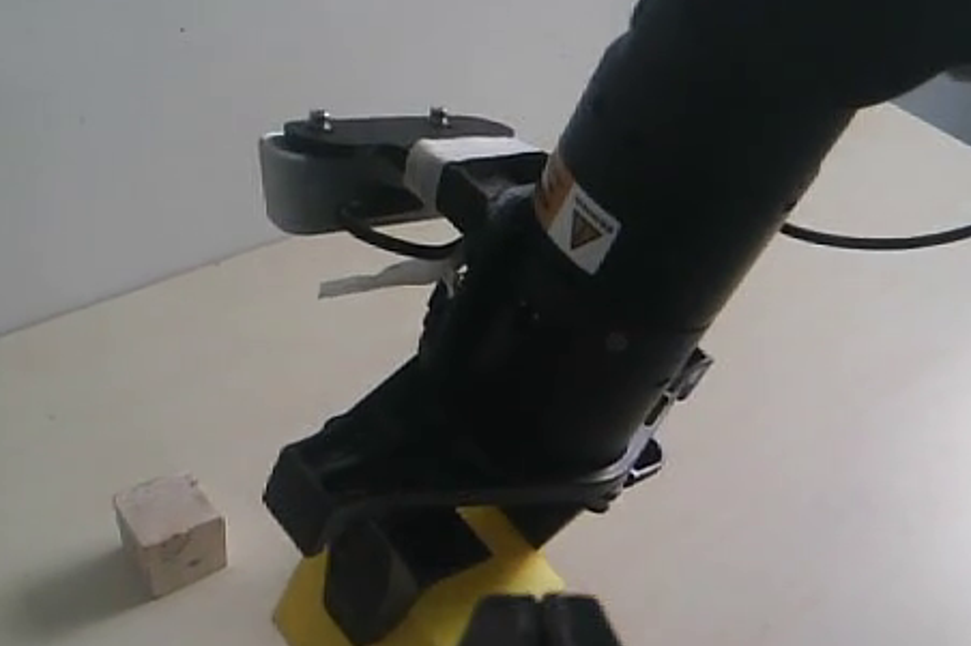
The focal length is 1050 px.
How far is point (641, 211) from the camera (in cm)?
25.2
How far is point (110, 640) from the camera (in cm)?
50.5
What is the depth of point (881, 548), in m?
0.60
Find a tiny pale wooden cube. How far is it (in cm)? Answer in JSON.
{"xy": [170, 526], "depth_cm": 50.6}
